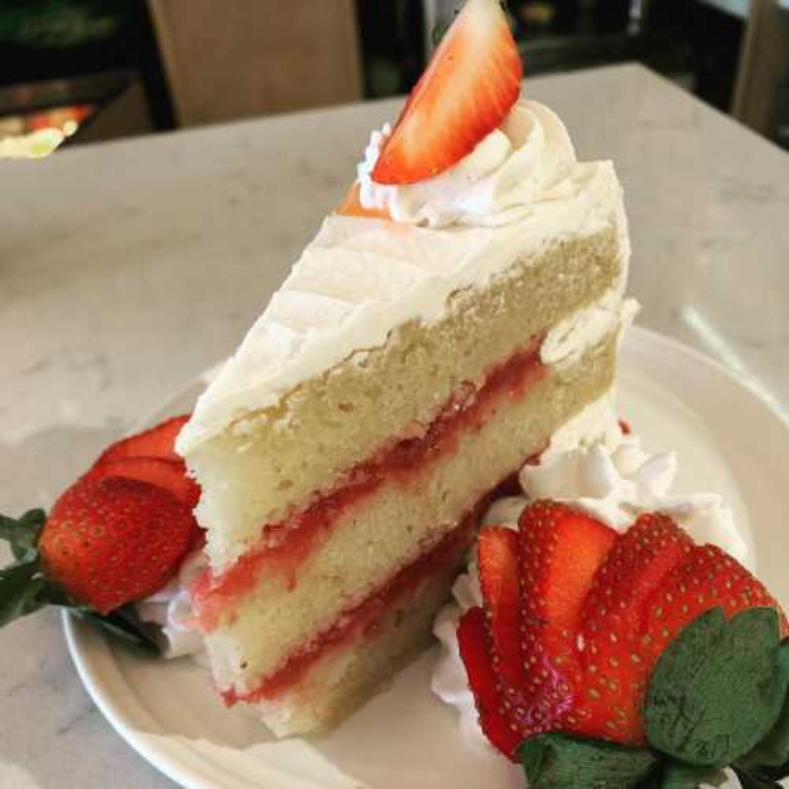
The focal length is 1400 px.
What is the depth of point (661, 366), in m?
0.353
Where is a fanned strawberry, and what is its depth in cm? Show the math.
Position in the image: (556, 603)
Opposite edges: (543, 731), (562, 504)
Size in the image = sqrt((562 - 543)^2 + (731 - 504)^2) = 228 px
True size: about 4.1 cm
Depth = focal length * true size / size in the image = 1400 * 4.1 / 228 = 25.2 cm
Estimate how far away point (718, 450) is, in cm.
32.4
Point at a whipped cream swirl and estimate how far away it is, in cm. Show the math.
Position in the image: (598, 494)
Opposite edges: (431, 680), (671, 453)
Size in the image = sqrt((671 - 431)^2 + (680 - 453)^2) = 330 px
True size: about 6.8 cm
Depth = focal length * true size / size in the image = 1400 * 6.8 / 330 = 28.8 cm
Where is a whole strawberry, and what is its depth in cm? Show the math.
Position in the image: (115, 540)
Opposite edges: (41, 560), (193, 519)
Size in the image = sqrt((193 - 41)^2 + (560 - 519)^2) = 157 px
True size: about 3.1 cm
Depth = focal length * true size / size in the image = 1400 * 3.1 / 157 = 27.6 cm
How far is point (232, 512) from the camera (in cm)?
25.0
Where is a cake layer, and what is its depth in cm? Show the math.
Position in the image: (388, 387)
Opposite edges: (199, 516), (619, 229)
Size in the image = sqrt((619 - 199)^2 + (516 - 229)^2) = 509 px
True size: about 9.6 cm
Depth = focal length * true size / size in the image = 1400 * 9.6 / 509 = 26.4 cm
